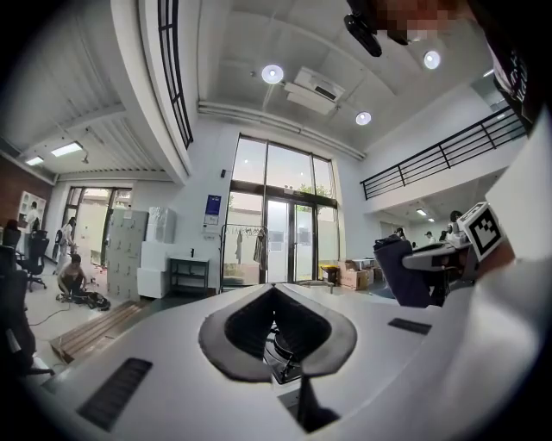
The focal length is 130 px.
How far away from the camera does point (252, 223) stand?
3082 millimetres

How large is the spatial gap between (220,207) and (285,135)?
9.565ft

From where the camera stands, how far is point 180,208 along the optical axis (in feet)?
7.87

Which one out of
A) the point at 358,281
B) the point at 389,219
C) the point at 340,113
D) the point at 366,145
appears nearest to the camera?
the point at 358,281

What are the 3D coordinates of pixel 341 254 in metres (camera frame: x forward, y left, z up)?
(3.610, -2.134, -1.023)

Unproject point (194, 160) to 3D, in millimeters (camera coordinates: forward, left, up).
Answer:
(2656, 1820, 1431)

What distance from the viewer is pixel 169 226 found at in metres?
2.08

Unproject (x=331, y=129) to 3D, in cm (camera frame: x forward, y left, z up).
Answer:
(415.0, -230.7, 352.9)

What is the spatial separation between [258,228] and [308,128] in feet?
10.90

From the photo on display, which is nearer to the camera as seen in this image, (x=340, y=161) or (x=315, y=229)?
(x=315, y=229)

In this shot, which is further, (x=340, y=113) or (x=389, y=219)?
(x=389, y=219)

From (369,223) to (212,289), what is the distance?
523.1 cm

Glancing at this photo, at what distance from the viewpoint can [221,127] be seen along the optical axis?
304.6 cm

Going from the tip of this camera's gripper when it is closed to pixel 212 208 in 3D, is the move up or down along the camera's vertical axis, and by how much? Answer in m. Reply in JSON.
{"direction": "up", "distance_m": 0.330}

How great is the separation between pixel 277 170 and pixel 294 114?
229.3cm

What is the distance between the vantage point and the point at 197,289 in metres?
2.08

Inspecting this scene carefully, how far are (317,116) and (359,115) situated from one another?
1442mm

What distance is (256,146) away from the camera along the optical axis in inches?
138.42

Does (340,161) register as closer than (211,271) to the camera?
No

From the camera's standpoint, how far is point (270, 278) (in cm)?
300.2

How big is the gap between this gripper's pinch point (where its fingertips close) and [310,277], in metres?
3.72

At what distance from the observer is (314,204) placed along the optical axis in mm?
3739

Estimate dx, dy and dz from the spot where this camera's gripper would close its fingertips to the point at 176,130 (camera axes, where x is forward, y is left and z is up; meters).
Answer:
(1.372, 1.461, 1.440)

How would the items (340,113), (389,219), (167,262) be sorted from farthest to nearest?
(389,219) > (340,113) > (167,262)

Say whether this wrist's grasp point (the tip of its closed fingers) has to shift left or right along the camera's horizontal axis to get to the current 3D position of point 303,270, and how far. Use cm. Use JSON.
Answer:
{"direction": "right", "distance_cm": 83.0}

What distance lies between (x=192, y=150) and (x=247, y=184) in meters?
1.63

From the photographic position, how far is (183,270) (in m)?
2.16
